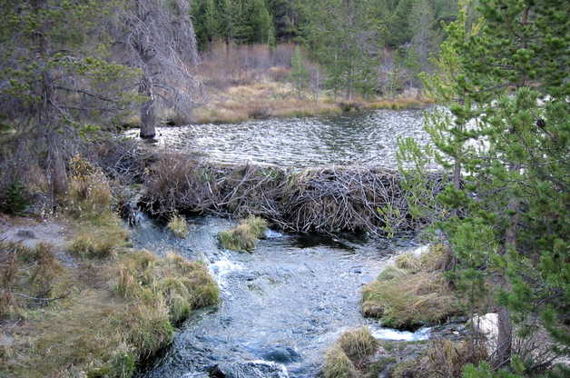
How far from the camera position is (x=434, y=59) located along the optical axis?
8172mm

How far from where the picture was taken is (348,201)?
13539 millimetres

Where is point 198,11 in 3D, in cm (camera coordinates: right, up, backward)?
(-941, 1926, -5241)

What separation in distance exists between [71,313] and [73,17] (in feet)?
16.0

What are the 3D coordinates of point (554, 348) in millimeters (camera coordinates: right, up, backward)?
(2103, -1245, -3771)

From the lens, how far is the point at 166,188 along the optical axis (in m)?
13.9

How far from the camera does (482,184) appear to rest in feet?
16.4

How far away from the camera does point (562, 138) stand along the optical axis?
3770mm

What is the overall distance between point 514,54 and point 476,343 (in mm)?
3388

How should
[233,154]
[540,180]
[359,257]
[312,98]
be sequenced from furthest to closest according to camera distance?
[312,98] → [233,154] → [359,257] → [540,180]

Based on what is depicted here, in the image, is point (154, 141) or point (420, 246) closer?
point (420, 246)

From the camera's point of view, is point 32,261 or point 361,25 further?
point 361,25

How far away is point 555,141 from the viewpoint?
3.93 meters

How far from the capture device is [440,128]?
7.55 metres

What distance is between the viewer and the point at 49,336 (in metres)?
6.75

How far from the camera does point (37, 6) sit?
28.3 feet

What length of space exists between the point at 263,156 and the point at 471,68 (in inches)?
553

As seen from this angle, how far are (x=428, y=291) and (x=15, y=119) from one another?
8.81 metres

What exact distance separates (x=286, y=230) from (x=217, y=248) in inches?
93.2

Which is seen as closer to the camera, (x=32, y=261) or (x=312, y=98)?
(x=32, y=261)

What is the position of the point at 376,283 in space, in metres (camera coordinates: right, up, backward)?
(1.78, -1.83, -9.40)

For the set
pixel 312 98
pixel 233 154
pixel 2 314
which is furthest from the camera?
pixel 312 98

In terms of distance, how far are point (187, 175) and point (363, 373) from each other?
358 inches
